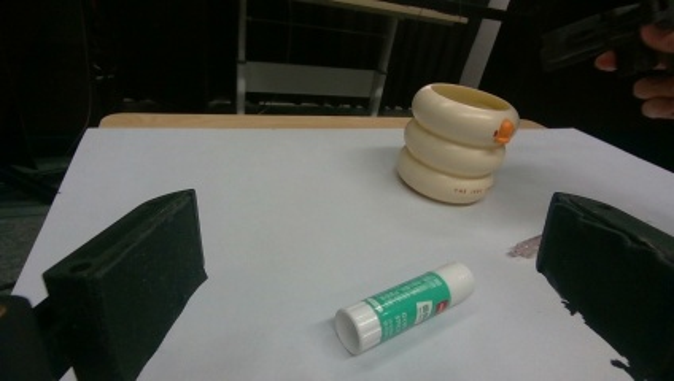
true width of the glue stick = 0.024 m
